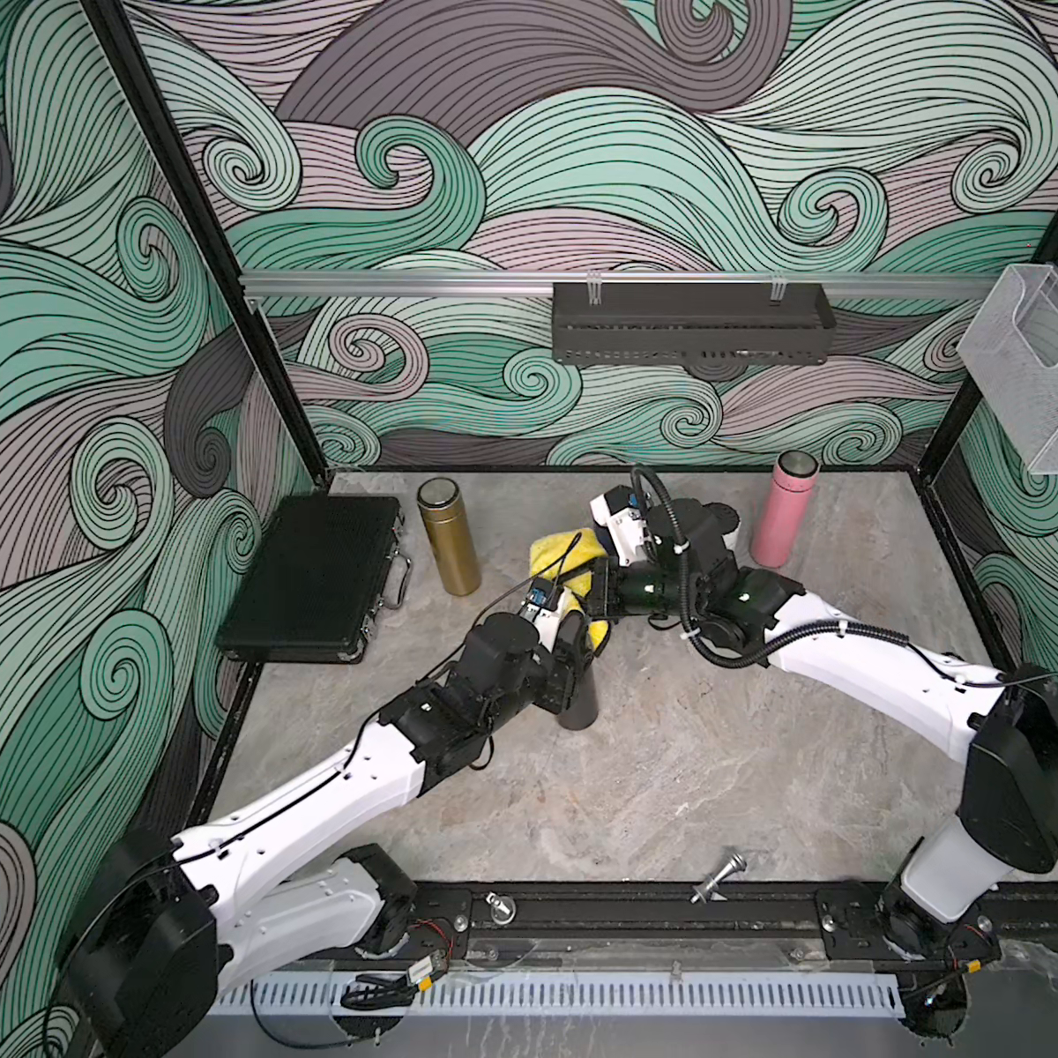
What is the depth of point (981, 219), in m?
0.913
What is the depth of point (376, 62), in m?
0.774
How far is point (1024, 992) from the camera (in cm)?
71.2
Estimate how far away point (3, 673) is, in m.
0.614
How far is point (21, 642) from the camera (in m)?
0.635
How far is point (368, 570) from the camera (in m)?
1.016
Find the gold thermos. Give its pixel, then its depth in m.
(440, 503), 0.898 m
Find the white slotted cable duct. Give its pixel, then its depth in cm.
(306, 995), 71.1 cm
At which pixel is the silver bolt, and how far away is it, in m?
(736, 863), 0.772 m
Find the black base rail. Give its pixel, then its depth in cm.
(458, 925), 74.2 cm
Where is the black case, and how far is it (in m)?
(317, 583), 1.002 m
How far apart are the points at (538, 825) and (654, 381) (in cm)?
73.3
